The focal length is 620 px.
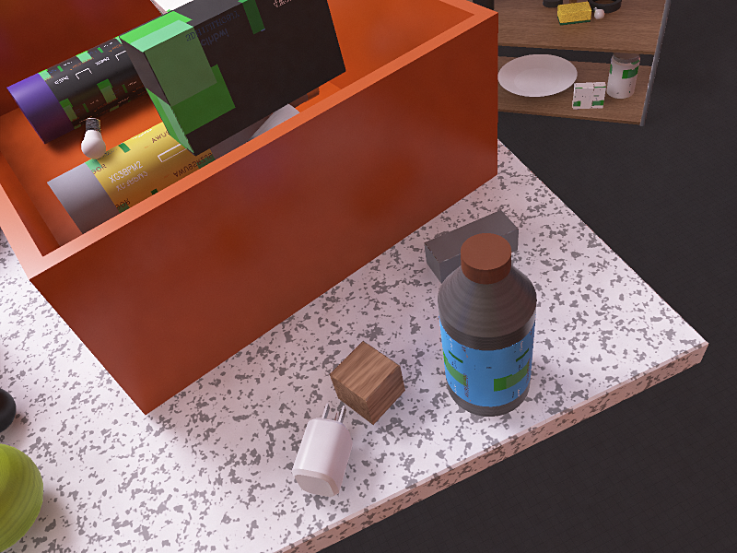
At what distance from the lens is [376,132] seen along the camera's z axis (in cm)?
49.2

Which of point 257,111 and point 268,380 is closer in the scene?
point 268,380

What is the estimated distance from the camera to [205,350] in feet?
1.66

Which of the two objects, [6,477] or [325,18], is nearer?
[6,477]

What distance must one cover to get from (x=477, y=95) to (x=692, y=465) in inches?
38.78

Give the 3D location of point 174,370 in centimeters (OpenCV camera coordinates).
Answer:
(-15.5, 7.5, 49.7)

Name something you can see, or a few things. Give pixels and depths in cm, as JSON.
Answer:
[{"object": "plug", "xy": [323, 454], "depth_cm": 41.7}, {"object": "bulb", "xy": [93, 139], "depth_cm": 60.3}, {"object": "bottle", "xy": [487, 328], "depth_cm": 38.1}, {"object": "block", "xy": [368, 382], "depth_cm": 44.9}]

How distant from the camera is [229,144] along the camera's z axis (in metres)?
0.65

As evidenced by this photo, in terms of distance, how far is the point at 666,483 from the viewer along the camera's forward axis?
1.18 meters

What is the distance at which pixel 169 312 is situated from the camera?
1.512 feet

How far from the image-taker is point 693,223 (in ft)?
5.21

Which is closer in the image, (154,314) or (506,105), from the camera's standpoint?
(154,314)

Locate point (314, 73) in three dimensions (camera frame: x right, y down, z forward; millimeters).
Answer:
(-50, -187, 572)

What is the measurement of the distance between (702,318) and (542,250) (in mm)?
1043

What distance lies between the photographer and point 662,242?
156.2 cm

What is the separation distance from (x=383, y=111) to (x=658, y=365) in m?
0.28

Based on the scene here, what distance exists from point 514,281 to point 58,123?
0.64 meters

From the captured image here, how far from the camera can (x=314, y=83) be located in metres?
0.58
